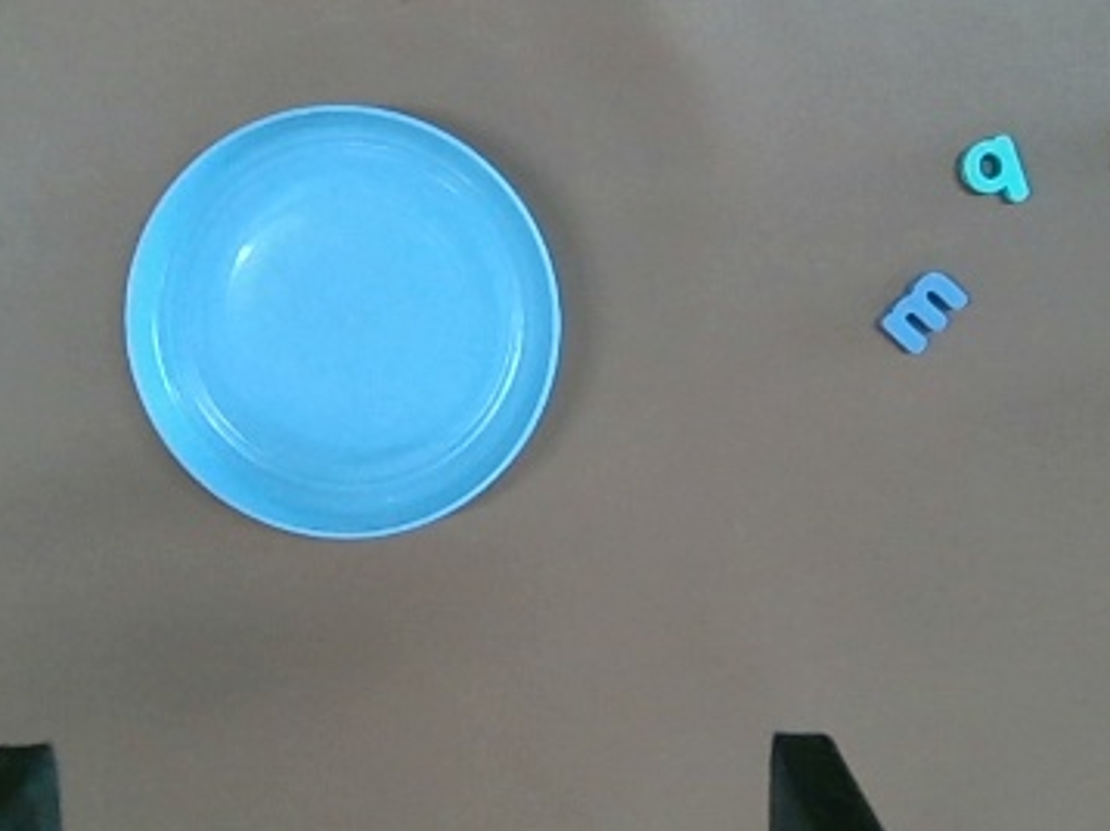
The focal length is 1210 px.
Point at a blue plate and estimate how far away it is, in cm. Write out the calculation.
Position in the image: (339, 320)
Endpoints: (125, 322), (562, 322)
Size in the image = 562 - 125 = 437 px
True size ≈ 19.9 cm
Depth = focal length * true size / size in the image = 1210 * 19.9 / 437 = 55.1 cm
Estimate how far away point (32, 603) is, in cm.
59.0
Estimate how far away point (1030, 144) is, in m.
0.55
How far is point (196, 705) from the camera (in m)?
0.59
